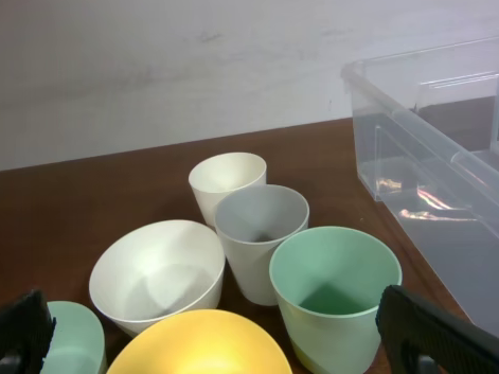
**If air were blown at the white bowl located at <157, 274> from the photo's middle outward, which way would the white bowl located at <157, 274> be pushed, right or left?**
Left.

**Would nudging the mint cup located at <334, 267> a little to the left in the camera's view make the gap between the mint cup located at <334, 267> and the gripper smaller or larger?**
Smaller.

